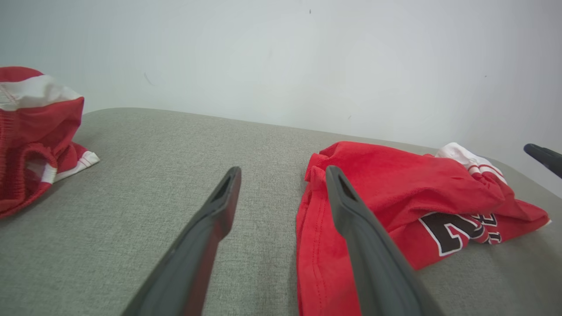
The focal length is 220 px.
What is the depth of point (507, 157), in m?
0.71
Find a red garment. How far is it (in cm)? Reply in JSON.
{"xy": [410, 185], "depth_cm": 20.1}
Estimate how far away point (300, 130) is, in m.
0.43
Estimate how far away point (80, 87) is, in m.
0.54
